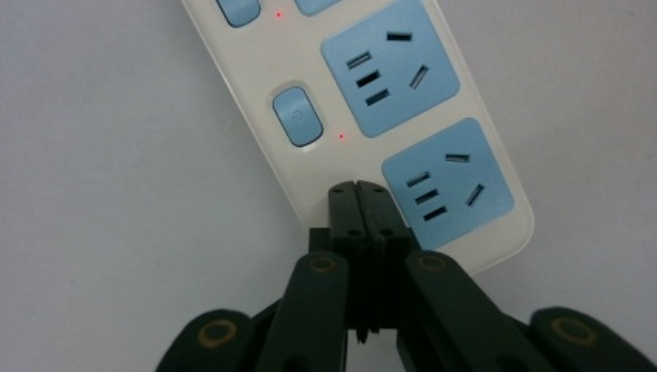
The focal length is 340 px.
Looking at the picture, what's the actual width of the blue switch at pixel x=293, y=106 in mm? Reply in plain English.

That'd be about 11mm.

The blue switch at pixel x=293, y=106: how long in mm? Reply in plain English.

It's about 18mm long.

Could you estimate how far the power strip is from the camera in mm? Reply in plain English.

Roughly 106mm from the viewpoint.

Looking at this photo, what's the depth of the blue switch at pixel x=293, y=106 in mm? Reply in plain English.

The blue switch at pixel x=293, y=106 sits about 108mm away.

